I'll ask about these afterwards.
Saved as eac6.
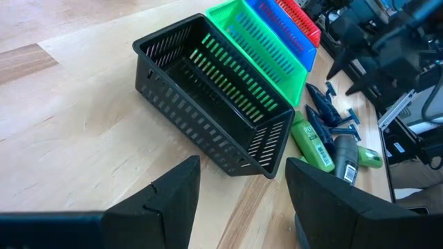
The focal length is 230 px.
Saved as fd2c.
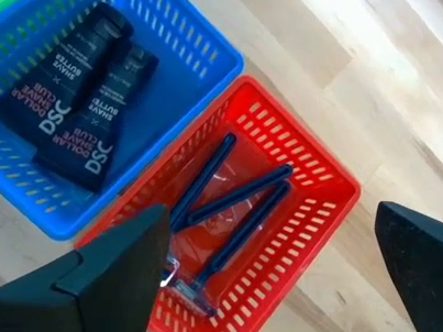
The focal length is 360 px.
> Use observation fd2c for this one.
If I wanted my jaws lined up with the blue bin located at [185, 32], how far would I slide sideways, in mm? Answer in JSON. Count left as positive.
{"left_mm": 53}
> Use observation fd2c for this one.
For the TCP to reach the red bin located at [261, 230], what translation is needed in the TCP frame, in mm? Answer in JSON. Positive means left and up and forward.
{"left_mm": 1, "up_mm": -90, "forward_mm": 146}
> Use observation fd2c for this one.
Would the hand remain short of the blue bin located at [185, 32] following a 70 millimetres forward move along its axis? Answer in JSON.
{"result": true}
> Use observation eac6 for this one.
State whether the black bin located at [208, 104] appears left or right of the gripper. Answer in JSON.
{"result": "left"}
